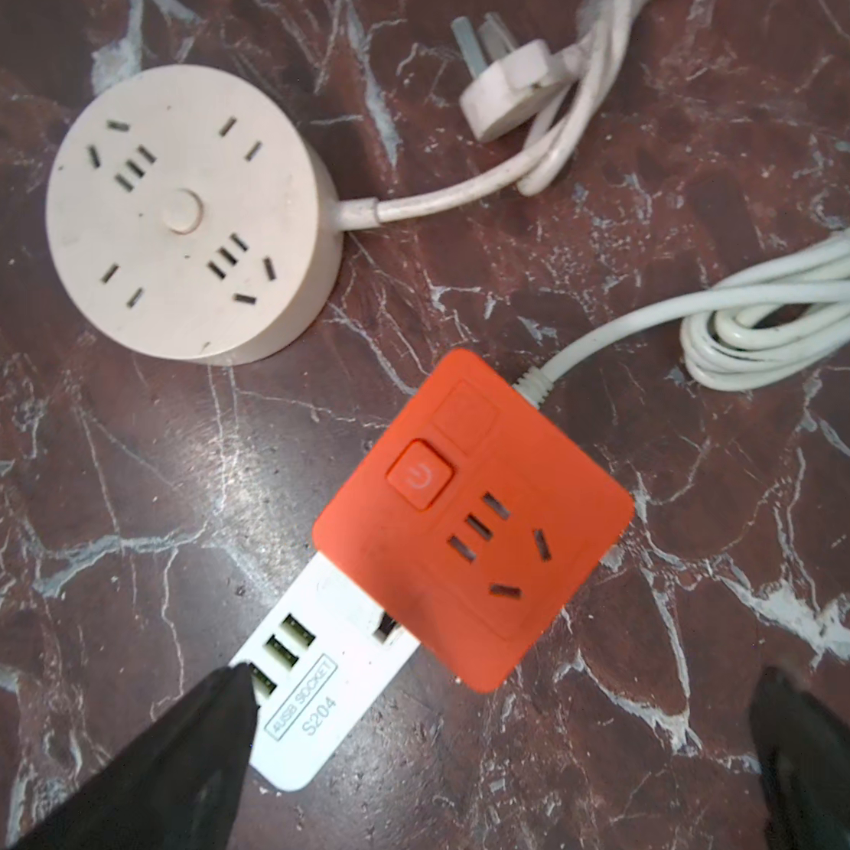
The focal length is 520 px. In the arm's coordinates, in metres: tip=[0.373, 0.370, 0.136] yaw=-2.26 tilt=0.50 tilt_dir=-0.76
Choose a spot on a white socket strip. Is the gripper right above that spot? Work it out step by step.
White socket strip: at (312, 680)
Where the gripper would land: (491, 626)
Offset right in the picture ≈ -0.064 m
Offset up in the picture ≈ -0.042 m
Picture right, in the arm's axes = (cos(yaw), sin(yaw)) = (cos(-2.26), sin(-2.26)) = (-0.636, -0.772)
Picture up, in the arm's axes = (-sin(yaw), cos(yaw)) = (0.772, -0.636)
Move = offset right × picture right + offset up × picture up = -0.064 × (-0.636, -0.772) + (-0.042) × (0.772, -0.636) = (0.008, 0.076) m
Target = tip + move = (0.373, 0.370) + (0.008, 0.076) = (0.381, 0.446) m
Length of the move = √(0.008² + 0.076²) = 0.076 m
Lined up (within 0.02 m)? 0.076 ≥ 0.02, so no
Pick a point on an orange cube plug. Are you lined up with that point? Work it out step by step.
Orange cube plug: at (470, 519)
Where the gripper would land: (491, 626)
Offset right in the picture ≈ -0.006 m
Offset up in the picture ≈ 0.024 m
Picture right, in the arm's axes = (cos(yaw), sin(yaw)) = (cos(-2.26), sin(-2.26)) = (-0.636, -0.772)
Picture up, in the arm's axes = (-sin(yaw), cos(yaw)) = (0.772, -0.636)
Move = offset right × picture right + offset up × picture up = -0.006 × (-0.636, -0.772) + 0.024 × (0.772, -0.636) = (0.022, -0.011) m
Target = tip + move = (0.373, 0.370) + (0.022, -0.011) = (0.395, 0.359) m
Length of the move = √(0.022² + (-0.011)²) = 0.025 m
Lined up (within 0.02 m)? 0.025 ≥ 0.02, so no
